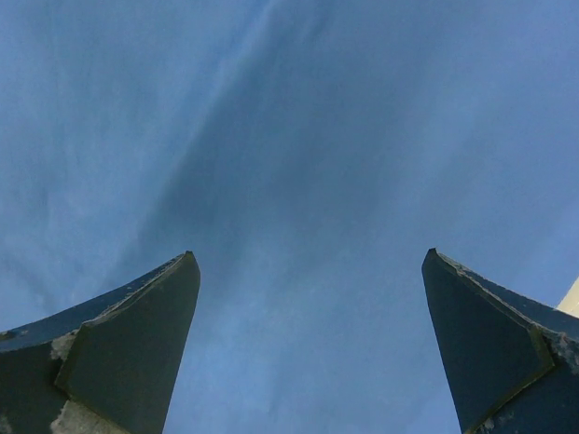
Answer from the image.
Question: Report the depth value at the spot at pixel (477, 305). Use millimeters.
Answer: 97 millimetres

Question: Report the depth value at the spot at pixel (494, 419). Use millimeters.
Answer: 89 millimetres

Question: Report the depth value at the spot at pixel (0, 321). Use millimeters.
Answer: 161 millimetres

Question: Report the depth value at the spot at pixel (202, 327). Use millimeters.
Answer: 191 millimetres

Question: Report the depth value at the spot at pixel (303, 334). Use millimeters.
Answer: 213 millimetres

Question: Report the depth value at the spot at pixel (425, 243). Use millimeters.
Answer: 220 millimetres

